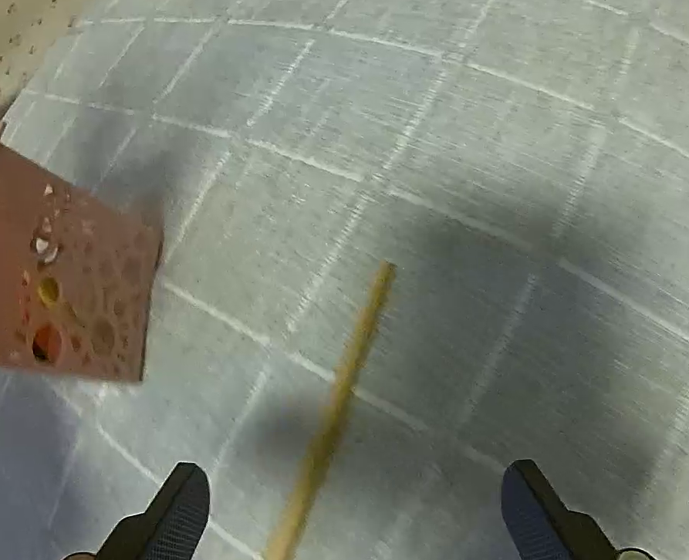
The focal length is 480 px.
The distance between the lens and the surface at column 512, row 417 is 14.4 cm.
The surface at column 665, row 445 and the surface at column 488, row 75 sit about 16.1 cm from each other.
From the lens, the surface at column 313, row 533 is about 14.9 cm away.
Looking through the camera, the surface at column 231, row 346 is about 17.9 cm away.
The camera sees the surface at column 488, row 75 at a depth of 18.5 cm.
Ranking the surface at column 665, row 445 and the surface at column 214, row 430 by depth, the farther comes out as the surface at column 214, row 430.
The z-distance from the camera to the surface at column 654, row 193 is 15.2 cm.
